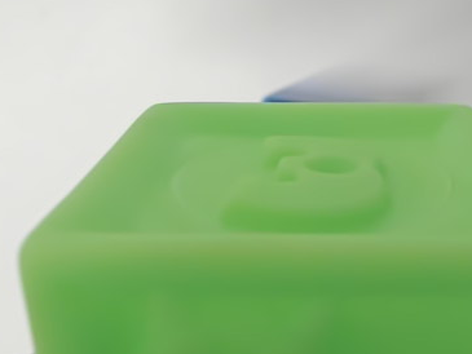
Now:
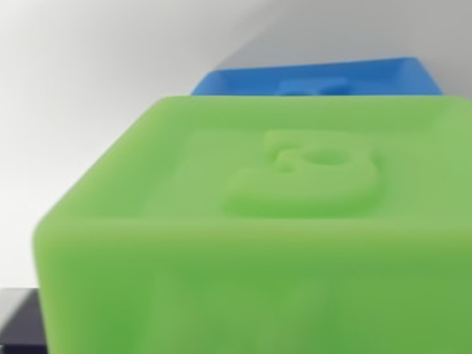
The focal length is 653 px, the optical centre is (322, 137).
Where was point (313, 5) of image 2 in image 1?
[327, 73]
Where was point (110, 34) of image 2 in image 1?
[214, 68]
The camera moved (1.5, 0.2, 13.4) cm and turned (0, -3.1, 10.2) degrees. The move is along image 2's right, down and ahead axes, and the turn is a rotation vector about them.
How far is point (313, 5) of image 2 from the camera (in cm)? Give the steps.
Same point in image 1: (327, 73)
Lens distortion: small
With the camera's turn undone = (327, 73) rotated by (0, 3.1, -10.2) degrees = (351, 70)
Shift in y = 70 - 5 = 65 px
Pixels from centre = 70 - 137 = -67 px
Depth = (focal length * move down - pixels from centre * move ahead) / shift = (653 * 0.2 - (-67) * 13.4) / 65 = (130.6 - (-897.8)) / 65 = 1028.4 / 65 = 15.8 cm
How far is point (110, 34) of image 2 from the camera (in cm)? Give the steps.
Same point in image 1: (214, 68)
Lens distortion: small
With the camera's turn undone = (214, 68) rotated by (0, 3.1, -10.2) degrees = (239, 85)
Shift in x = 239 - 110 = 129 px
Pixels from centre = 239 - 322 = -83 px
Depth = (focal length * move right - pixels from centre * move ahead) / shift = (653 * 1.5 - (-83) * 13.4) / 129 = (979.5 - (-1112.2)) / 129 = 2091.7 / 129 = 16.2 cm
